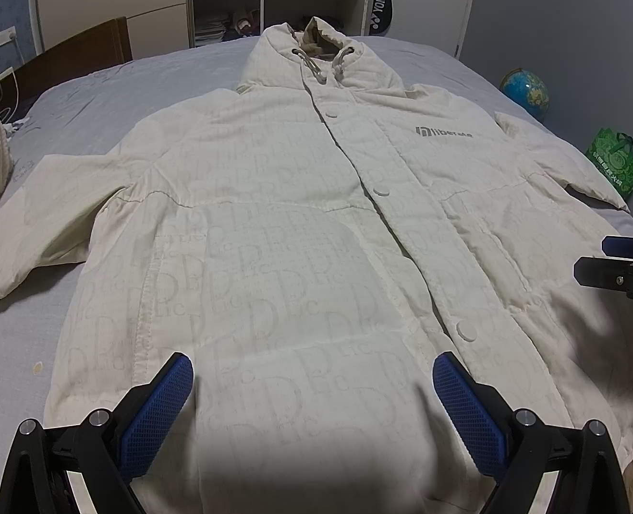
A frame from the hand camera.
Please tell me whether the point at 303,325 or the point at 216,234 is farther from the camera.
point at 216,234
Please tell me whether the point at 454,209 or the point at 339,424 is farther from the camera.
point at 454,209
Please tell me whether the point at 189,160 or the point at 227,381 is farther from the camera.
point at 189,160
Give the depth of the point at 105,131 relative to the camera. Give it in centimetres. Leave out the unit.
40
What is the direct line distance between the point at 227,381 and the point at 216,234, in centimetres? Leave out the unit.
11
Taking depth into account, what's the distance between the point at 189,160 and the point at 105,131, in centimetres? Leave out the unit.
33
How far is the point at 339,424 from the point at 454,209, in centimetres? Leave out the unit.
21
